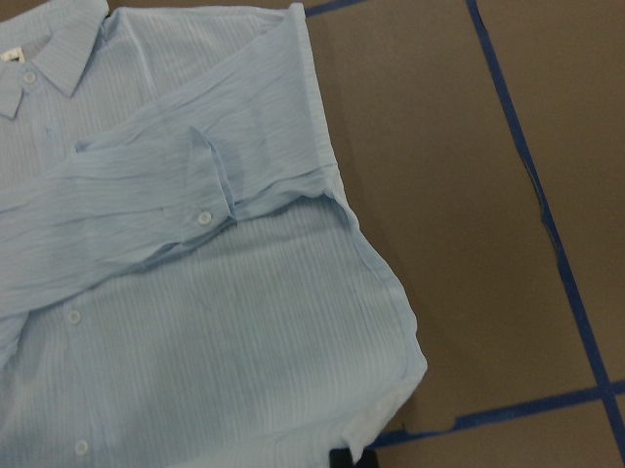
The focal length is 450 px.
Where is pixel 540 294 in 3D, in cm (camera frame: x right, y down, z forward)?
(18.6, 5.1, 37.0)

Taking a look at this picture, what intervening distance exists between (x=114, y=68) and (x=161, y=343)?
0.925ft

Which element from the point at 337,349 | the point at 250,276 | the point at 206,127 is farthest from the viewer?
the point at 206,127

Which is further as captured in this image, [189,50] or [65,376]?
[189,50]

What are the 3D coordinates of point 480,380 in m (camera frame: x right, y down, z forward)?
(0.134, 0.119, 0.362)

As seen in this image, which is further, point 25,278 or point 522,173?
point 25,278

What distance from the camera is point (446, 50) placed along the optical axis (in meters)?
0.425

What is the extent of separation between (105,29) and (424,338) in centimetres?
44.3

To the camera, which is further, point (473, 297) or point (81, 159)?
point (81, 159)

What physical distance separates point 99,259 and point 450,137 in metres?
0.340

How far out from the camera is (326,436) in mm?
235

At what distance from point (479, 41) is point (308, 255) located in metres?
0.258

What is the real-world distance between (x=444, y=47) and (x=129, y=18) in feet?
1.066

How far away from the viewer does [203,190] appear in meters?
0.422

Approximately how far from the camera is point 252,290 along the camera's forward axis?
39.7 centimetres

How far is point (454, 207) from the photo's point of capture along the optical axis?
1.291ft

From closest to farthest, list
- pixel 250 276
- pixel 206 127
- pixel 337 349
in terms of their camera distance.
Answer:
pixel 337 349 → pixel 250 276 → pixel 206 127

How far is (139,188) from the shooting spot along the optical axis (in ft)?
1.404

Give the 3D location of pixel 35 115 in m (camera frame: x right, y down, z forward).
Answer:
(-0.284, -0.120, 0.459)

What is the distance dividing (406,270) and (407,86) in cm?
17.4

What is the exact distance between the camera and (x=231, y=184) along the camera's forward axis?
1.380 feet

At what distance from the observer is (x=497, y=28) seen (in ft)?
1.391

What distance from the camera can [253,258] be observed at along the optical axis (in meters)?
0.404
